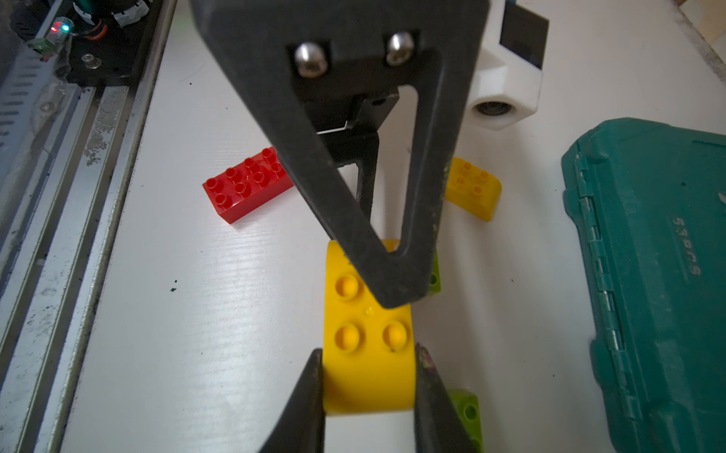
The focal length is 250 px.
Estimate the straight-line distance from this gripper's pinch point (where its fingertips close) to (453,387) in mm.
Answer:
122

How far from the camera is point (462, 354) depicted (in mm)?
190

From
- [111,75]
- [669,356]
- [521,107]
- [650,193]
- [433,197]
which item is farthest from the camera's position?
[111,75]

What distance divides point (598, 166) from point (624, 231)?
5.6 centimetres

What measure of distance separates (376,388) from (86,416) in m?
0.212

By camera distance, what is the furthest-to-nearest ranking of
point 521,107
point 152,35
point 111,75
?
point 152,35 > point 111,75 > point 521,107

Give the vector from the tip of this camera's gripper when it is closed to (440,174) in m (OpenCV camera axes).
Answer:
(0.020, -0.063, -0.023)

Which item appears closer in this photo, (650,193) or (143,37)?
(650,193)

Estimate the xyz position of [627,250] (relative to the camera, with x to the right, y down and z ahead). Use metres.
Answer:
(0.179, 0.018, 0.176)

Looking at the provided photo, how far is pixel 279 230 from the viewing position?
8.43 inches

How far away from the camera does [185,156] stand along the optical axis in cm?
23.2

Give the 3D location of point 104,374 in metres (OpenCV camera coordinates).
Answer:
(-0.179, 0.096, 0.172)

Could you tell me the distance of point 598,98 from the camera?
292mm

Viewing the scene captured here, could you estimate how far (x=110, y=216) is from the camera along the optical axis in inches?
8.18

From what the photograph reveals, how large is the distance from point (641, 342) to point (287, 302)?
238 millimetres

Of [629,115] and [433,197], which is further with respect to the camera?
[629,115]

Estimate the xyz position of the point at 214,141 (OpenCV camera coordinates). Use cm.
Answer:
(-14.5, -7.1, 23.9)

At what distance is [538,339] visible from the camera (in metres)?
0.197

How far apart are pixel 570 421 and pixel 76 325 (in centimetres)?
35.6

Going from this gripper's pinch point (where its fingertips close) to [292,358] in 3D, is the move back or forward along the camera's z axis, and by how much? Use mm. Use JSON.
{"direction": "forward", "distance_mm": 87}

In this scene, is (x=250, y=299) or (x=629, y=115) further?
(x=629, y=115)

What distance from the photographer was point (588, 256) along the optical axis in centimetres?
20.0

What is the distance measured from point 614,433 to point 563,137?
0.241 meters

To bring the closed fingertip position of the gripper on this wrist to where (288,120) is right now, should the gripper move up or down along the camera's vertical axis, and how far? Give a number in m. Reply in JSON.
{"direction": "up", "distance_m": 0.074}

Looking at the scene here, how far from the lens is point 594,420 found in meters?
0.181

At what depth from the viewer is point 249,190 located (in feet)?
0.676
